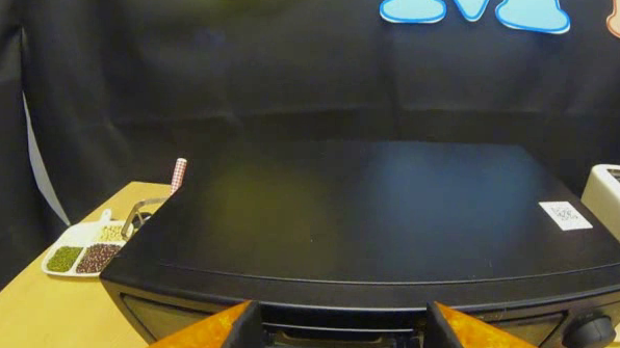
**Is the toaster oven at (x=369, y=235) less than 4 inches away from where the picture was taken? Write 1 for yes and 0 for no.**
0

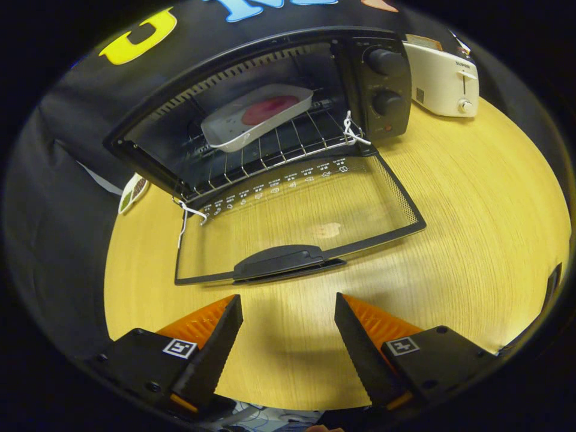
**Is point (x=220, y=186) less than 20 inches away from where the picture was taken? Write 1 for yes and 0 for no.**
1

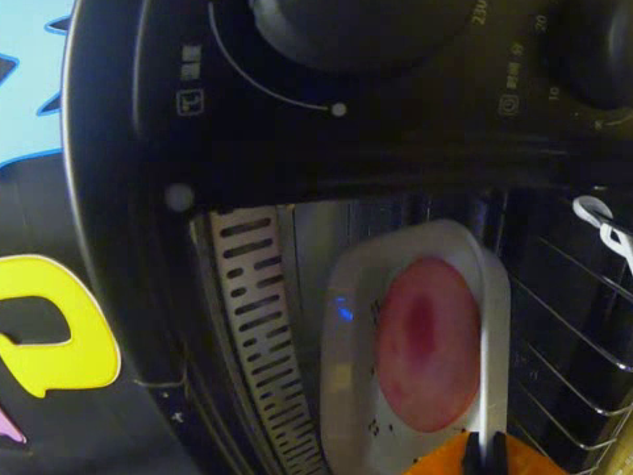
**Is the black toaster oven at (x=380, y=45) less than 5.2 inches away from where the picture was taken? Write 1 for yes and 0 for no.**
1

